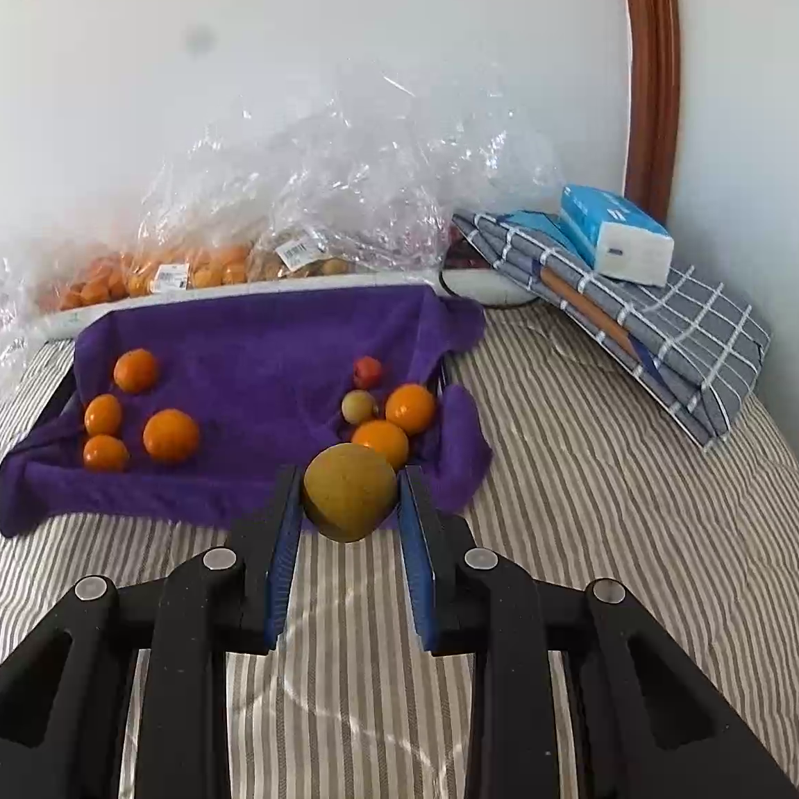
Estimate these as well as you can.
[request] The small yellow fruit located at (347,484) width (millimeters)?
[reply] about 26 millimeters
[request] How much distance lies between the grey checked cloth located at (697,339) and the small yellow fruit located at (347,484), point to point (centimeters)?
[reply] about 36.7 centimeters
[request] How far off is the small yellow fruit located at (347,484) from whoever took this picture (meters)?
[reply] about 0.107 meters
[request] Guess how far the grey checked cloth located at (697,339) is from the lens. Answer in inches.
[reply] about 11.4 inches
